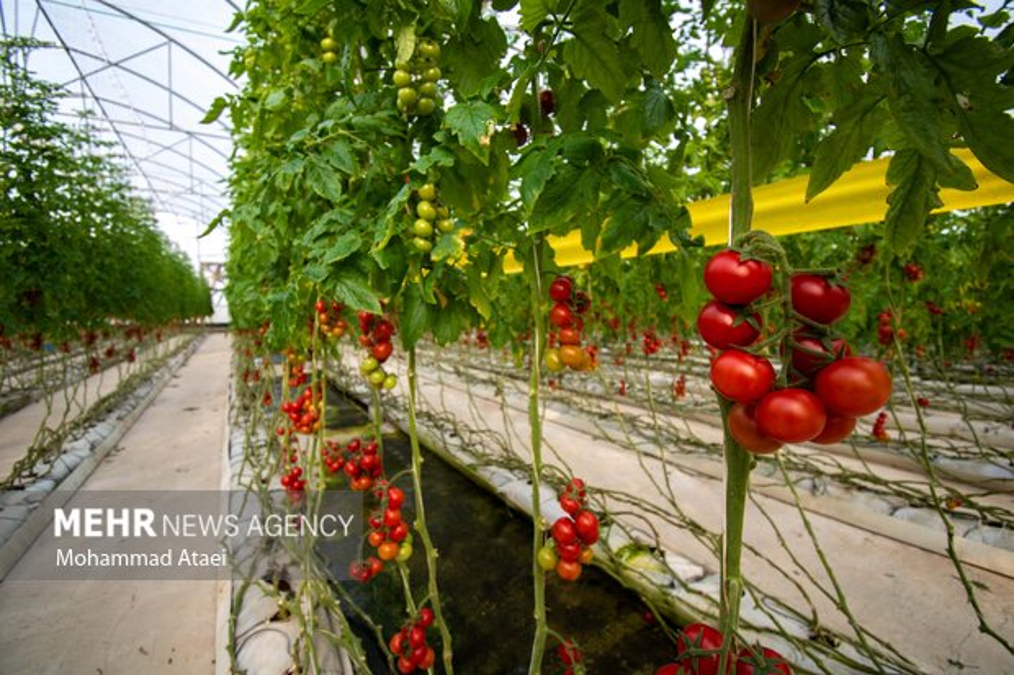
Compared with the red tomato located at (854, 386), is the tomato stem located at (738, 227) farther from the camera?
Yep
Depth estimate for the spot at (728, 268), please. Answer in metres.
0.291 m from the camera.
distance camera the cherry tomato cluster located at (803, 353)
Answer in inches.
That's 12.0 in.
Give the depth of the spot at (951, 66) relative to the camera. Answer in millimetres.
About 310 mm.
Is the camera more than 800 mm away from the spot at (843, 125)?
Nope
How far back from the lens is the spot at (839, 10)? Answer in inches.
That's 11.6 in.
